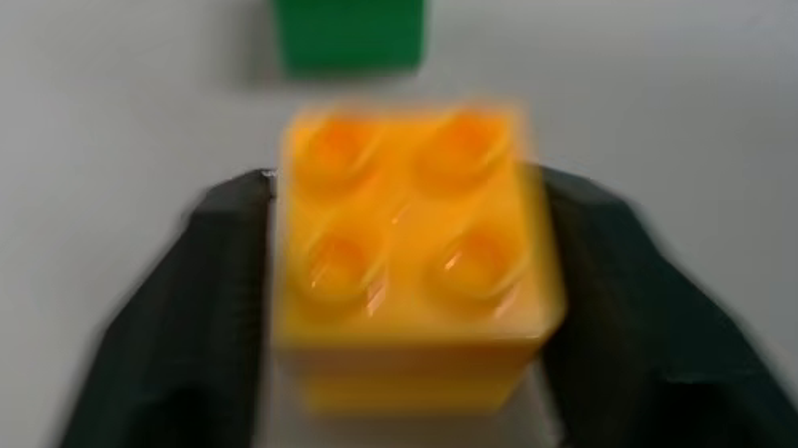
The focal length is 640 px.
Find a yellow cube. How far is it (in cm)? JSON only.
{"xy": [421, 296], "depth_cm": 7.7}
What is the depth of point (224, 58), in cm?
14.1
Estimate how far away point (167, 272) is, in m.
0.075
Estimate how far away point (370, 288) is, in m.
0.076
